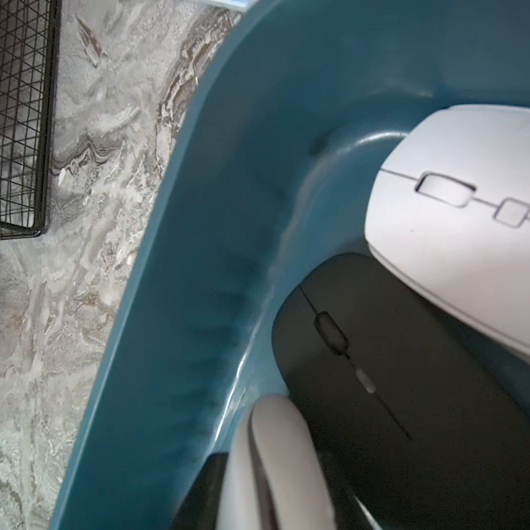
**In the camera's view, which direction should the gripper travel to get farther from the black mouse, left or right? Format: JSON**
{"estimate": "left"}

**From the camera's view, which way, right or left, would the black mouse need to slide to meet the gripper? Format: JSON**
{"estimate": "left"}

